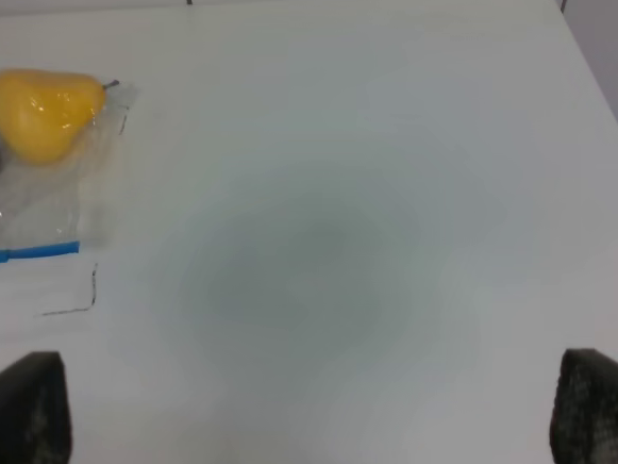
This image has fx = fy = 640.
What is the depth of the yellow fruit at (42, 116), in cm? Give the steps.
True size: about 7.5 cm
Edges: (38, 164), (47, 71)
Size in the image = sqrt((47 - 38)^2 + (164 - 71)^2) = 93 px
Distance from the camera = focal length * true size / size in the image = 640 * 7.5 / 93 = 51.6 cm
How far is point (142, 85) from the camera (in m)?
0.632
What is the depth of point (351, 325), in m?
0.429
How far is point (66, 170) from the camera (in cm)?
55.6
